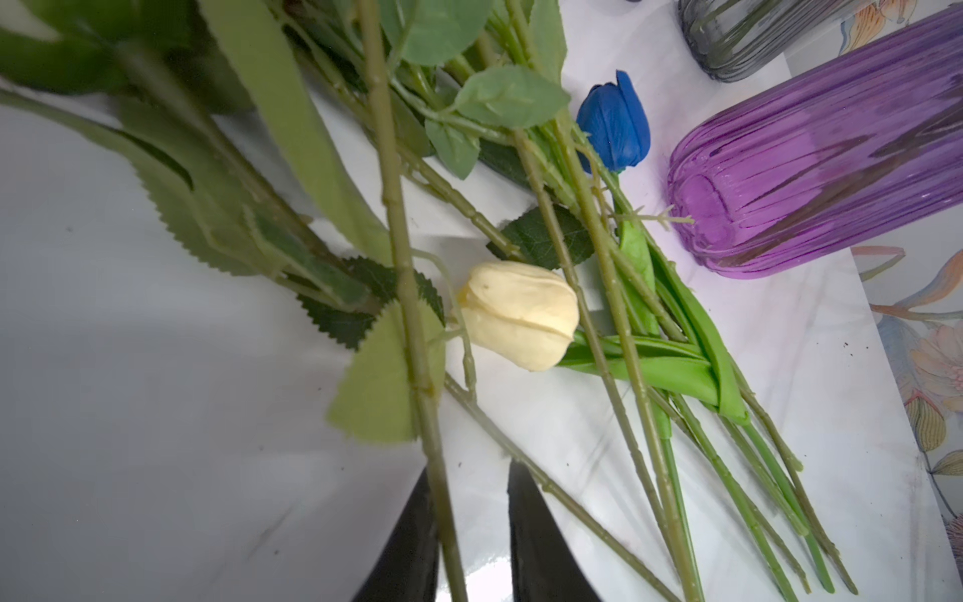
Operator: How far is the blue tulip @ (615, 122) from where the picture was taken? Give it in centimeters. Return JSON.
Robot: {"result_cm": 15.9}
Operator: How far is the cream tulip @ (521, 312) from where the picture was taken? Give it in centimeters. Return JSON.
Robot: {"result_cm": 10.3}
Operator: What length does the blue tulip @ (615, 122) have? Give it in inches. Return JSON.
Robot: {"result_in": 1.6}
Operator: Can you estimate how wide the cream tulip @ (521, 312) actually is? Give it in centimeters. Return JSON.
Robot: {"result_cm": 4.0}
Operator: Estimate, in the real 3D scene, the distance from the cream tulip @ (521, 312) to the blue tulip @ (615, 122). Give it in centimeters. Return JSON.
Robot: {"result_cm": 11.0}
